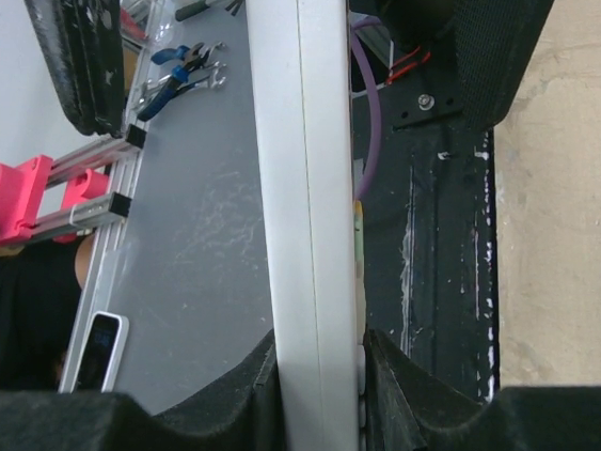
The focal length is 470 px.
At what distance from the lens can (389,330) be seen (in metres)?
0.341

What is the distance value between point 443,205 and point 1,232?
78.6cm

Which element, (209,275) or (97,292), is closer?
(209,275)

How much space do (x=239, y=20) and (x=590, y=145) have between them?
0.483 meters

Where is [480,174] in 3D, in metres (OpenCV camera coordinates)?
(0.134, -0.038, 0.334)

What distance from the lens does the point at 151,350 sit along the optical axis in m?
0.537

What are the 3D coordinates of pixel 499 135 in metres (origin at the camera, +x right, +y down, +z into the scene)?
(0.148, -0.067, 0.335)

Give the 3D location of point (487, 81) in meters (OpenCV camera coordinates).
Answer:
(0.039, -0.030, 0.094)

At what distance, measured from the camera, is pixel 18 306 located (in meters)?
0.873

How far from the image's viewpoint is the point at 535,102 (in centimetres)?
32.4

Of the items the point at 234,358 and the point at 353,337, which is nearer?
the point at 353,337

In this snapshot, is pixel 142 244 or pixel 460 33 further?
pixel 142 244

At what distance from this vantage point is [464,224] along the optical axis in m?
0.331

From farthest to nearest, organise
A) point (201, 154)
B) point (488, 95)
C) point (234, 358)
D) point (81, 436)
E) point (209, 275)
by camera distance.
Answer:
point (201, 154) > point (209, 275) > point (234, 358) > point (488, 95) > point (81, 436)

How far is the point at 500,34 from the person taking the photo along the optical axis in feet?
0.290

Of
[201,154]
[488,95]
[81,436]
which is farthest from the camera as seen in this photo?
[201,154]

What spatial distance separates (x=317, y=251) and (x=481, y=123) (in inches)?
1.81

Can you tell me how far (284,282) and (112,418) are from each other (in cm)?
6.8

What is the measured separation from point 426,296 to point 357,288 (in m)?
0.247

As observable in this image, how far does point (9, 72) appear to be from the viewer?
7.217ft

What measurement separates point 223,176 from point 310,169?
1.514 feet

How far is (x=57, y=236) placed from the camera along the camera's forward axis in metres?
0.786

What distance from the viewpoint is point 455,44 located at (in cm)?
37.6
